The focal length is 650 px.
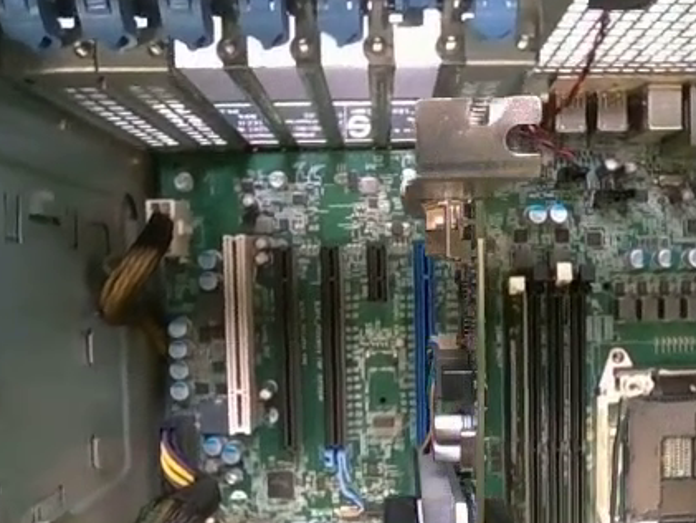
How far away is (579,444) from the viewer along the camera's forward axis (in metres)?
0.280

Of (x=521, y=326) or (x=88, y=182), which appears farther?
(x=521, y=326)

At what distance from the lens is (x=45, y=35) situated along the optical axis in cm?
18.0

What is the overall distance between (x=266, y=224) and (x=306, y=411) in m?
0.085

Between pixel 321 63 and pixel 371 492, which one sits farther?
pixel 371 492

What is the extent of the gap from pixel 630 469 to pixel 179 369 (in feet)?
0.678

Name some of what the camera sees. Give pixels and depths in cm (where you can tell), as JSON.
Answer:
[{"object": "empty processor socket", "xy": [680, 459], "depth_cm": 28.0}, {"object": "gpu", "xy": [448, 393]}]

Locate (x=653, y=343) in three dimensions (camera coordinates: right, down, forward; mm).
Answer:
(139, 37, 284)

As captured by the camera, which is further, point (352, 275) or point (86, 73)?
point (352, 275)

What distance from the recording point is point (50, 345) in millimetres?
213

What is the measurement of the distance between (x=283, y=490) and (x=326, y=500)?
0.065 ft

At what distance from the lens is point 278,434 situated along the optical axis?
11.44 inches

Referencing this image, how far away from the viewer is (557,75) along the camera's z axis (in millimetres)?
251

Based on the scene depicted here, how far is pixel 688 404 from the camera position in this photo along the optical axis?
0.280 meters

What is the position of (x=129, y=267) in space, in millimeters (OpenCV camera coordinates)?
(-75, 2, 230)

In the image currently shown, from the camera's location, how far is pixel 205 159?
29.9 centimetres

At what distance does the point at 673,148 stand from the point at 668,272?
0.179 ft

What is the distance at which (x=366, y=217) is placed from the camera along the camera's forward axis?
0.294 m
